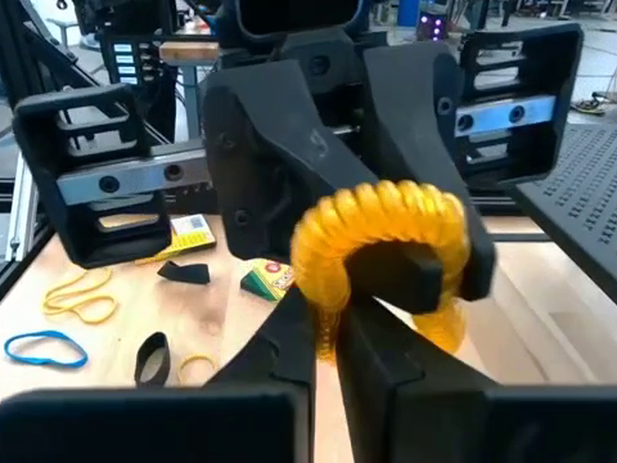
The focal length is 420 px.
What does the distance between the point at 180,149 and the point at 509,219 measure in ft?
1.844

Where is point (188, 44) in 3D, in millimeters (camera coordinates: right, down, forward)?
(-482, -749, 1644)

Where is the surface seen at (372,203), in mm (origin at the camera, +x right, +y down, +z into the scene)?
(11, -5, 74)

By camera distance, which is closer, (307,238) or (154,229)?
(307,238)

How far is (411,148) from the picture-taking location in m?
0.099

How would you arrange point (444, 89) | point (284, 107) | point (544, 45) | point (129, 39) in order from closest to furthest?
point (284, 107) → point (444, 89) → point (544, 45) → point (129, 39)

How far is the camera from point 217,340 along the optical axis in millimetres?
386

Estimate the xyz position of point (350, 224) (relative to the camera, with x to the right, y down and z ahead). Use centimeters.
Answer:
(0.7, -0.1, 7.7)

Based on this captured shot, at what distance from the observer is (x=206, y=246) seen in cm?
50.6

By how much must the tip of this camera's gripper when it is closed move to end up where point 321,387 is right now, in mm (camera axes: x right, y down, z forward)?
(6, 112, 240)

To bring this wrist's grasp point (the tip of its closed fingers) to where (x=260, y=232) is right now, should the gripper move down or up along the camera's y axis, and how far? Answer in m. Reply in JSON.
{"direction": "up", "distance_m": 0.018}

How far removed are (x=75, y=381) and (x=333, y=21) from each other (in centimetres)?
34.5

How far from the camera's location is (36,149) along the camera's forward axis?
121 millimetres

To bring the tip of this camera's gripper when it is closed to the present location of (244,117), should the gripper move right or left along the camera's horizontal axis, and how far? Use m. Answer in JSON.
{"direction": "left", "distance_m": 0.022}

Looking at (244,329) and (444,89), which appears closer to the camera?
(444,89)

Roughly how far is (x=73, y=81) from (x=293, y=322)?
0.514 metres

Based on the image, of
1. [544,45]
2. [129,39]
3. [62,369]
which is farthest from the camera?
[129,39]

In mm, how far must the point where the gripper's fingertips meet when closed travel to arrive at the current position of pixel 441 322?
33

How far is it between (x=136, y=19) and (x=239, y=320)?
178.4 centimetres

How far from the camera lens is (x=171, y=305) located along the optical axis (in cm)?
42.2

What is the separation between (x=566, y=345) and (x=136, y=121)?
42.7 centimetres

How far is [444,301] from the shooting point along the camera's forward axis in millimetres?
77

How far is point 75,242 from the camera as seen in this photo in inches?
5.32

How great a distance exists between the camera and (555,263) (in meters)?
0.515

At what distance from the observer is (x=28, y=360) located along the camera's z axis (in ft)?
1.153

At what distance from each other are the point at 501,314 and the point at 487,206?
0.208 meters

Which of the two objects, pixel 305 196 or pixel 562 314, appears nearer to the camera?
pixel 305 196
